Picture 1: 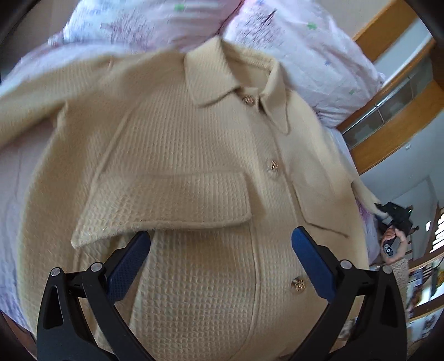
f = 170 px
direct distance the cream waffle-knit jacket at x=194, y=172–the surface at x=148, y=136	6.8 cm
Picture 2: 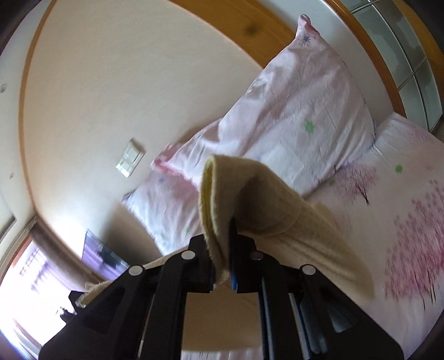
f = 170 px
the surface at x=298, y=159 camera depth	32.9 cm
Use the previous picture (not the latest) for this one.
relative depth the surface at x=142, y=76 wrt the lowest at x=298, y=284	3.2 cm
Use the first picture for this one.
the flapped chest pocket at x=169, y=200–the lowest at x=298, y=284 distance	18.0 cm
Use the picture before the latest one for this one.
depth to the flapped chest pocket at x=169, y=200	15.2 cm
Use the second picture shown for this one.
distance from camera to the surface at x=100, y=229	106.4 cm
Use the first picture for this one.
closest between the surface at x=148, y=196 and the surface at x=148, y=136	the surface at x=148, y=196
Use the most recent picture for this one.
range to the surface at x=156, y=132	56.1 cm
